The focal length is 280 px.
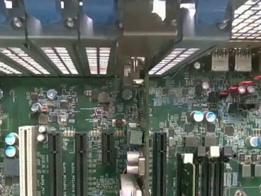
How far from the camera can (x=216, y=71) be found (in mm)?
228

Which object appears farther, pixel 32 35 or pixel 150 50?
pixel 150 50

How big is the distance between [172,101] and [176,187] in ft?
0.223

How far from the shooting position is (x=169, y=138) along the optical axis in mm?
222

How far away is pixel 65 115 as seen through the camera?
215mm

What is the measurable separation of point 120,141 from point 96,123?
0.024 m

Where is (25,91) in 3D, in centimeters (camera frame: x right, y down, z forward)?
(-8.1, -0.5, 21.3)

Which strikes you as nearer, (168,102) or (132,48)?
(132,48)

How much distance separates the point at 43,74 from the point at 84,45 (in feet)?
0.315

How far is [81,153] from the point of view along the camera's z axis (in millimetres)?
208

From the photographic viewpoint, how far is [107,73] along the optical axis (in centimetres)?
20.6

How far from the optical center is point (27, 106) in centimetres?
21.2

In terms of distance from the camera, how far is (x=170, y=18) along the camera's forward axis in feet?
0.380

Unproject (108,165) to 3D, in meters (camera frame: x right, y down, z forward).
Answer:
(-0.017, 0.053, 0.215)

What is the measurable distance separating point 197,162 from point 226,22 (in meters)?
0.123

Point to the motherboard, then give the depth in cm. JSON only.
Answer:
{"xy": [243, 116], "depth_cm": 23.0}

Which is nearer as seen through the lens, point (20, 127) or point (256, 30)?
point (256, 30)

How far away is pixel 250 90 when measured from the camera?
0.720 feet
